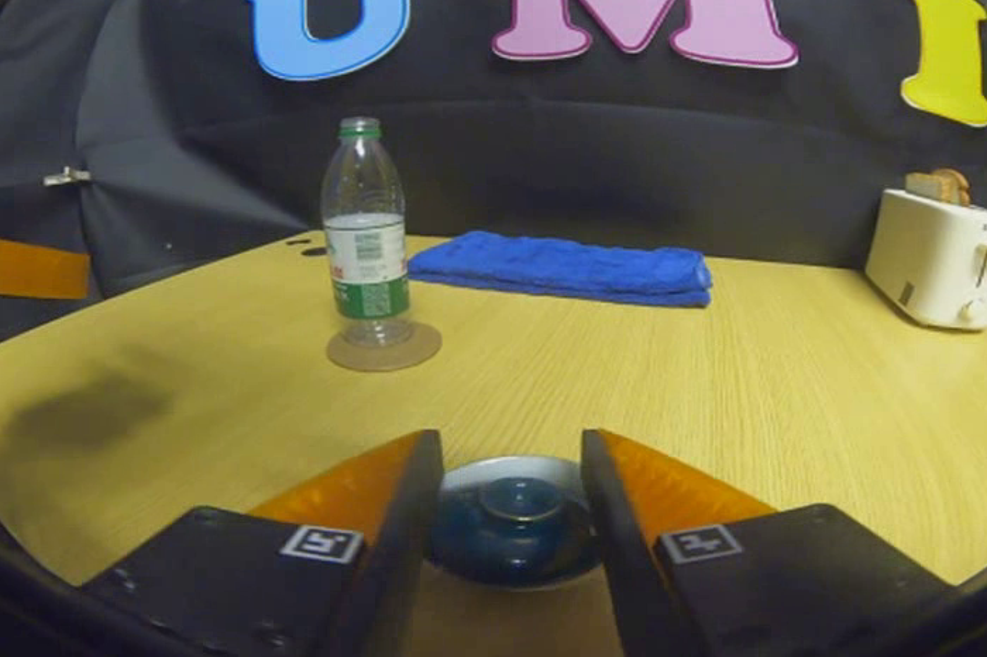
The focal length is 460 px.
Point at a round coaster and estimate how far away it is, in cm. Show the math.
Pixel: (363, 358)
Opposite edges: (328, 357), (440, 340)
Size in the image = √((440 - 328)² + (357 - 340)²) = 113 px
Real size ≈ 9.8 cm
Distance from the camera = focal length · real size / size in the image = 460 · 9.8 / 113 = 39.9 cm
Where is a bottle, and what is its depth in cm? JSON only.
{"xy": [363, 192], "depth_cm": 34.7}
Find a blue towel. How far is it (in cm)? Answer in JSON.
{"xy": [657, 277], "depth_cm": 49.2}
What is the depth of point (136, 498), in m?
0.19
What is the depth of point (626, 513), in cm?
9.5
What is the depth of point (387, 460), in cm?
12.3
